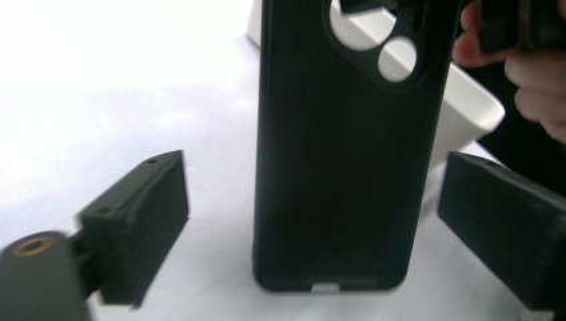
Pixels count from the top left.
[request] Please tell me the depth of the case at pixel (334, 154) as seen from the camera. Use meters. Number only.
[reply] 0.126
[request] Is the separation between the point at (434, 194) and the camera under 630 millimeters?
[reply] Yes.
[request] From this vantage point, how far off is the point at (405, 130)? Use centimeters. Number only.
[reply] 12.7
